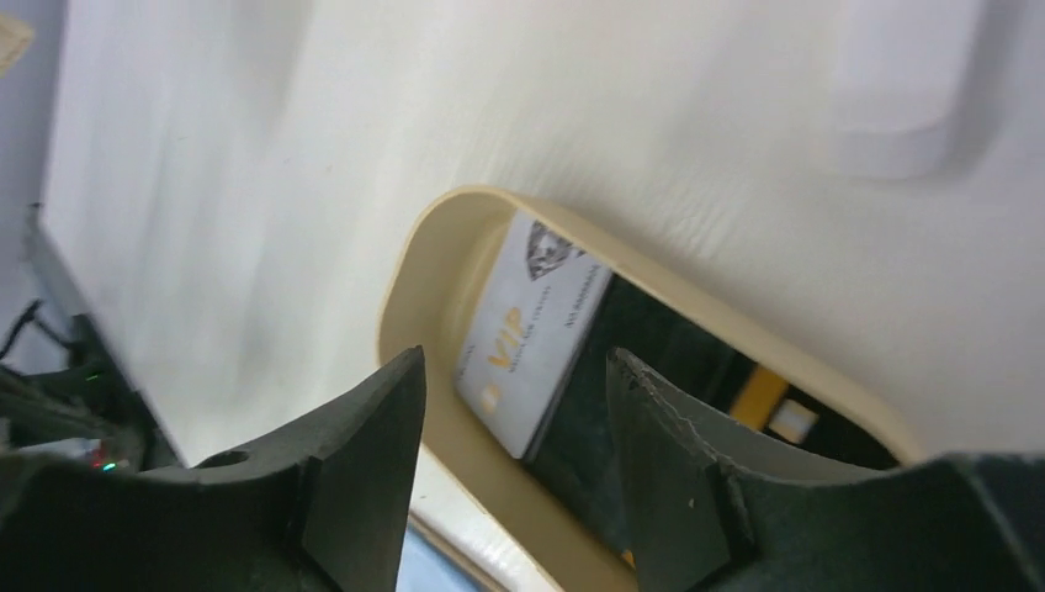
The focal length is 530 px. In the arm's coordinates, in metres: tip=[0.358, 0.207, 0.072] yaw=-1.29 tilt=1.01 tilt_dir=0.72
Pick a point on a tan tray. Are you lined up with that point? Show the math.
Tan tray: at (462, 227)
Where the gripper would land if lowered vertically: (591, 343)
Offset right in the image ≈ -0.051 m
Offset up in the image ≈ 0.044 m
Image right, in the arm's axes = (cos(yaw), sin(yaw)) = (cos(-1.29), sin(-1.29)) = (0.277, -0.961)
Image up, in the arm's axes = (-sin(yaw), cos(yaw)) = (0.961, 0.277)
Move = offset right * image right + offset up * image up = -0.051 * (0.277, -0.961) + 0.044 * (0.961, 0.277) = (0.028, 0.061) m
New position = tip + move = (0.358, 0.207) + (0.028, 0.061) = (0.386, 0.268) m
Distance to move = sqrt(0.028^2 + 0.061^2) = 0.067 m
Lined up (within 0.02 m)? 0.067 >= 0.02, so no
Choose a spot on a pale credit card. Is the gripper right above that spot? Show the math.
Pale credit card: at (546, 283)
Where the gripper would land if lowered vertically: (591, 343)
Offset right in the image ≈ -0.018 m
Offset up in the image ≈ 0.022 m
Image right, in the arm's axes = (cos(yaw), sin(yaw)) = (cos(-1.29), sin(-1.29)) = (0.277, -0.961)
Image up, in the arm's axes = (-sin(yaw), cos(yaw)) = (0.961, 0.277)
Move = offset right * image right + offset up * image up = -0.018 * (0.277, -0.961) + 0.022 * (0.961, 0.277) = (0.016, 0.023) m
New position = tip + move = (0.358, 0.207) + (0.016, 0.023) = (0.374, 0.230) m
Distance to move = sqrt(0.016^2 + 0.023^2) = 0.028 m
Lined up (within 0.02 m)? 0.028 >= 0.02, so no
